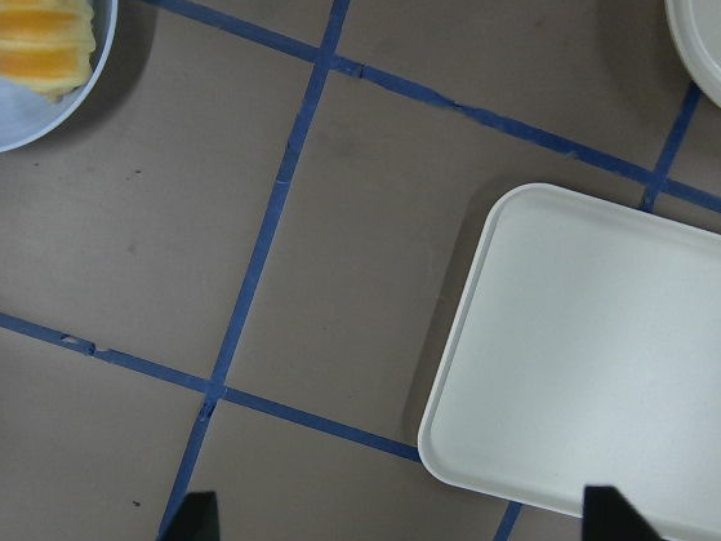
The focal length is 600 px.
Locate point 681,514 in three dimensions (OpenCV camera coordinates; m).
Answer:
(0.242, 0.184, 0.448)

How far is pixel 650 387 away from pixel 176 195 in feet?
1.183

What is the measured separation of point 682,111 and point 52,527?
53.5 cm

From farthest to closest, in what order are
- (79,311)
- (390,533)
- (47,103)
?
(390,533) > (79,311) > (47,103)

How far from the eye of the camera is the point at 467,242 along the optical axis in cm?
41.2

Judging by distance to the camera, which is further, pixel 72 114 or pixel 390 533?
pixel 390 533

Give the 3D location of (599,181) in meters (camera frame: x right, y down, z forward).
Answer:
(0.161, -0.060, 0.409)

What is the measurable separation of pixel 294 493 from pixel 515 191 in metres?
0.267

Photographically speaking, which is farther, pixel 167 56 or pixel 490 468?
pixel 490 468

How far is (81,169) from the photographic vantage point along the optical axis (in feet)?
1.309

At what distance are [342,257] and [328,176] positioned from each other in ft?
0.183

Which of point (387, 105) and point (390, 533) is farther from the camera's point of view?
point (390, 533)

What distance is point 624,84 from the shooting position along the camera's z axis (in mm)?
399

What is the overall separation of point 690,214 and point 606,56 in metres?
0.122

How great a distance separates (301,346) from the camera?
42.1cm

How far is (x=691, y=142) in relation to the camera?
406mm

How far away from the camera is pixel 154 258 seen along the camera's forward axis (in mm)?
408

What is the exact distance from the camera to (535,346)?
0.424 m

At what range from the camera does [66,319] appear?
1.355 ft

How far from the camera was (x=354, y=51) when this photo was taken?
0.391 meters

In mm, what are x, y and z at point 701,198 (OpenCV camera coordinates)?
(232, -49, 412)

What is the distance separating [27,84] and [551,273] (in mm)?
354

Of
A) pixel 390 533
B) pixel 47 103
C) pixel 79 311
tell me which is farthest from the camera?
pixel 390 533
